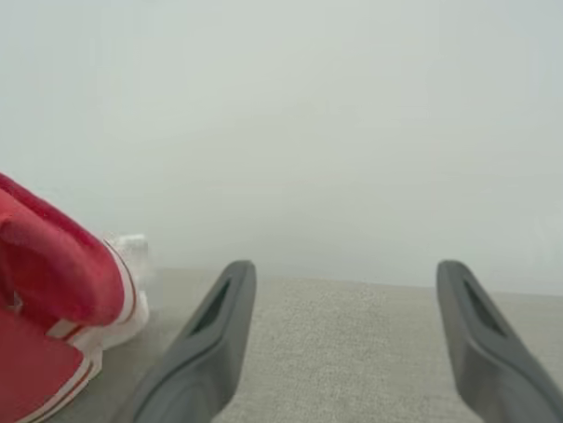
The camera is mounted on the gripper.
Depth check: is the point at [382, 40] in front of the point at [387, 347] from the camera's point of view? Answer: no
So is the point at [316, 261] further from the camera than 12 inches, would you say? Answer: yes
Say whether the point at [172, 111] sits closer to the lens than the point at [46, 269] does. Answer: no
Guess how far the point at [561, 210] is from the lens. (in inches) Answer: ~20.9 inches
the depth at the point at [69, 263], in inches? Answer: ~9.5 inches
